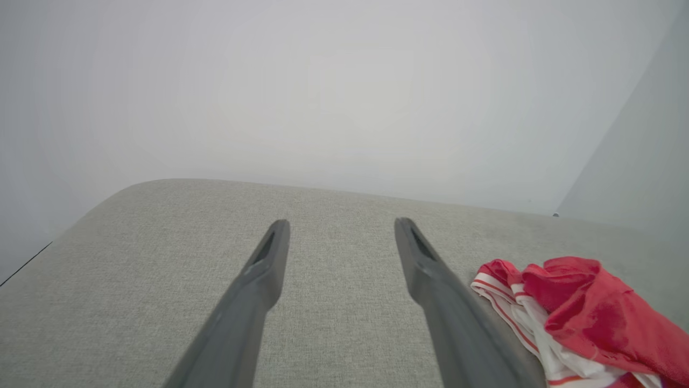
depth at the spot at x=248, y=50 ... 462mm
extra camera distance the spot at x=344, y=277 compared to the spot at x=151, y=328 ... 67mm
camera range to the spot at x=606, y=81 ... 580mm
dist the spot at x=248, y=50 to the spot at x=579, y=269 ... 533mm
the spot at x=606, y=81 ↔ the spot at x=407, y=57 distance ... 493mm
the spot at x=407, y=57 range from camera ... 502mm
direct distance the spot at x=385, y=76–the spot at x=344, y=277 ... 399mm
distant one of the spot at x=385, y=76, the spot at x=579, y=269 ... the spot at x=385, y=76
